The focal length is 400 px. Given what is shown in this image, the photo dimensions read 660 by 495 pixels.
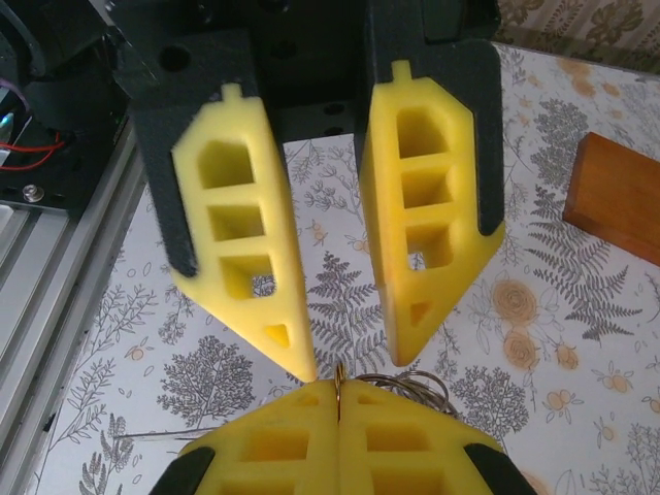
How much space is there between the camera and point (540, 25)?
567mm

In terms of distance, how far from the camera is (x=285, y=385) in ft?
0.914

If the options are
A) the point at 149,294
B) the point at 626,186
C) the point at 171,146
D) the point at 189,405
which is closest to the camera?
the point at 171,146

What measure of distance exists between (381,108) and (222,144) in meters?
0.034

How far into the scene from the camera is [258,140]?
82 millimetres

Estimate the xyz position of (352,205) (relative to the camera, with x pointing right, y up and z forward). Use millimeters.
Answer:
(17, 37, 359)

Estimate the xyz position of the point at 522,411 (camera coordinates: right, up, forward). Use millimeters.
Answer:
(139, -121, 293)

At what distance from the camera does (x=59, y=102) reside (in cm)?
29.9

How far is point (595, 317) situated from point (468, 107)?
1.100 feet

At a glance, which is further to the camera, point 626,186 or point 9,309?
point 626,186

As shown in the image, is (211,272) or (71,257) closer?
(211,272)

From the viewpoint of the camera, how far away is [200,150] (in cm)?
8.2

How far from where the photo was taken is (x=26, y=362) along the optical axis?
0.863ft

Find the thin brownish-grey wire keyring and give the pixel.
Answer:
(413, 387)

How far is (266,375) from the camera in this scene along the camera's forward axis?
28.0cm

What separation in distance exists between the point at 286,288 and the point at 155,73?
0.052 m

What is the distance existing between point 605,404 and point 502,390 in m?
0.084

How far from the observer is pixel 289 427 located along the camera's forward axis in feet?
0.231
